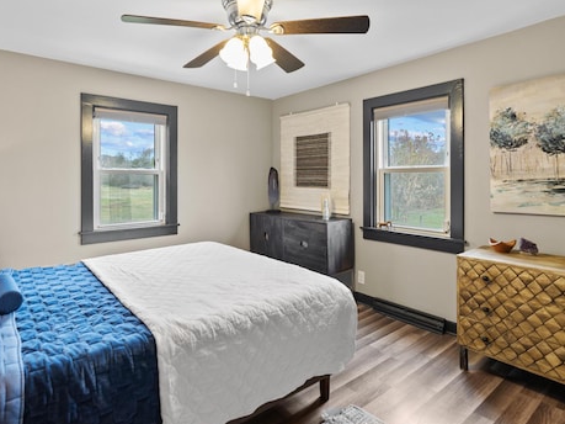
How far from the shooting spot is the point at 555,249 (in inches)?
100.0

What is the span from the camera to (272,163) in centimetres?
479

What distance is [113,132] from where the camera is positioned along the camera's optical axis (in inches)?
138

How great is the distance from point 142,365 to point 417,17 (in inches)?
104

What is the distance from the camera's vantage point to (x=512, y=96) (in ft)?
8.63

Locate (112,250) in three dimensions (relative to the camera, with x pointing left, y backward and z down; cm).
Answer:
(176, -351, 39)

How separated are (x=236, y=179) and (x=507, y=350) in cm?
321

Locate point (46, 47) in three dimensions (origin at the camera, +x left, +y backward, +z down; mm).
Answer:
(1994, -2742, -1387)

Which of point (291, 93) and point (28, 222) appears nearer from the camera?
point (28, 222)

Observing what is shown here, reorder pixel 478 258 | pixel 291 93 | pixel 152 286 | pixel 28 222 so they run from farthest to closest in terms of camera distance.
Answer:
pixel 291 93, pixel 28 222, pixel 478 258, pixel 152 286

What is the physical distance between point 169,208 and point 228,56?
7.52 feet

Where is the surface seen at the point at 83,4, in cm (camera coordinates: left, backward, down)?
(129, -209, -134)

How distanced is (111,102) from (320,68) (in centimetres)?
215

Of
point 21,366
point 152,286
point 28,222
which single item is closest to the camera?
point 21,366

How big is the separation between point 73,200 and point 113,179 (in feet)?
1.48

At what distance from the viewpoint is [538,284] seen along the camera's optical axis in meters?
2.19

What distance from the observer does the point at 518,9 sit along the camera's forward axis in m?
2.28

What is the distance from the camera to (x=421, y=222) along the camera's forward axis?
3.39 m

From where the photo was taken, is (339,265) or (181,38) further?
(339,265)

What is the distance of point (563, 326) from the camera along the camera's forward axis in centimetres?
212

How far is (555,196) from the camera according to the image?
97.8 inches

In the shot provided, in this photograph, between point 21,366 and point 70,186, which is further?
point 70,186

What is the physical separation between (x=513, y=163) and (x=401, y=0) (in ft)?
4.87
